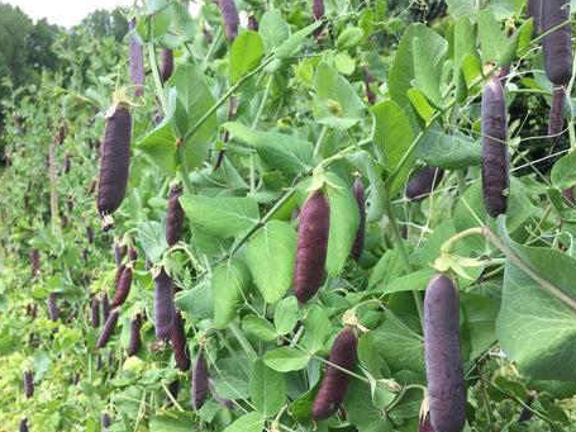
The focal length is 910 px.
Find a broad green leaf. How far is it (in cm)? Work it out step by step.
Pixel: (193, 112)
Opposite edges: (187, 63), (200, 165)
Span in pixels = √((200 − 187)² + (165 − 63)²) = 103 px
Physical span ≈ 6.3 cm
Depth = focal length × physical span ÷ span in pixels = 910 × 6.3 ÷ 103 = 55.7 cm
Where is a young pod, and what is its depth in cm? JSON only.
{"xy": [443, 356], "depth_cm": 39.4}
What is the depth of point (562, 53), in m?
0.441
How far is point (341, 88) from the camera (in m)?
0.489
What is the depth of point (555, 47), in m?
0.441
